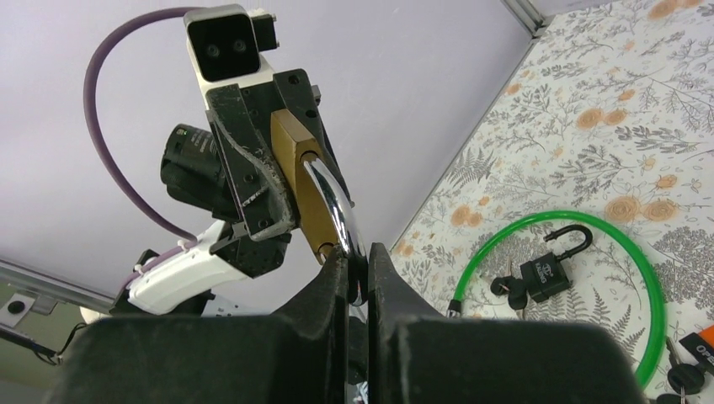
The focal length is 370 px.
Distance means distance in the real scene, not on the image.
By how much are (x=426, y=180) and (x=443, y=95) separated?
0.204 meters

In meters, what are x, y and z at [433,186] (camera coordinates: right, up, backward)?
(0.180, 0.049, -0.905)

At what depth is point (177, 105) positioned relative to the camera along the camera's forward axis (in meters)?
0.677

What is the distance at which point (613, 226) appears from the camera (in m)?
0.448

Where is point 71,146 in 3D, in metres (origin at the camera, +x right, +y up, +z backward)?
(-0.515, 0.107, -0.643)

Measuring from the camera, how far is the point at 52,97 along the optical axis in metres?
0.613

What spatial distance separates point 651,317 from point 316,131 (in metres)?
0.398

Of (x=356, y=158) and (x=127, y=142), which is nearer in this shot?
(x=127, y=142)

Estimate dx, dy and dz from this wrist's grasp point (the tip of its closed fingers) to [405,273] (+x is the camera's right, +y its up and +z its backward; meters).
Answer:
(0.093, -0.120, -0.597)

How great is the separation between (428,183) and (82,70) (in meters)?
0.728

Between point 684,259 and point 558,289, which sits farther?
point 558,289

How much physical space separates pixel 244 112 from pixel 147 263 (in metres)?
0.344

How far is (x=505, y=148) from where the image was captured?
694mm

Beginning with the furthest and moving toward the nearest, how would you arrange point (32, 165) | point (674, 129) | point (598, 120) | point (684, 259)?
point (32, 165) → point (598, 120) → point (674, 129) → point (684, 259)

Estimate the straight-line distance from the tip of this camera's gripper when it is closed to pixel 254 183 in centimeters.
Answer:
10.6

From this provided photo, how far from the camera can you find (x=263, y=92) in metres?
0.245

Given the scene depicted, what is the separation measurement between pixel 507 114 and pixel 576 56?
152 millimetres

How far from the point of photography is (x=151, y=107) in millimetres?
664

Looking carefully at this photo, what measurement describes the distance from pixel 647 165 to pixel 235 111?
19.86 inches

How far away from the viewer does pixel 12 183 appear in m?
0.632

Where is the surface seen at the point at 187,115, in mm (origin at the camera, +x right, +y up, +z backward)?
(-328, 171, -686)

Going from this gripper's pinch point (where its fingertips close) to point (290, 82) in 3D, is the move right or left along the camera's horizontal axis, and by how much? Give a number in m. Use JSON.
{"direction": "left", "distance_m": 0.046}

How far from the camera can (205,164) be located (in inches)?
11.94

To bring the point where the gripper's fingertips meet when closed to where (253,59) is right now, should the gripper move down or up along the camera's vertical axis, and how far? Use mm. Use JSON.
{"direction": "up", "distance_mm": 122}

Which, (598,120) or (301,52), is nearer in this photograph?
(598,120)

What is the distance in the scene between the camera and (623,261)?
429 millimetres

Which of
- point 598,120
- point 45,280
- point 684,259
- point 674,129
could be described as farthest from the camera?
point 45,280
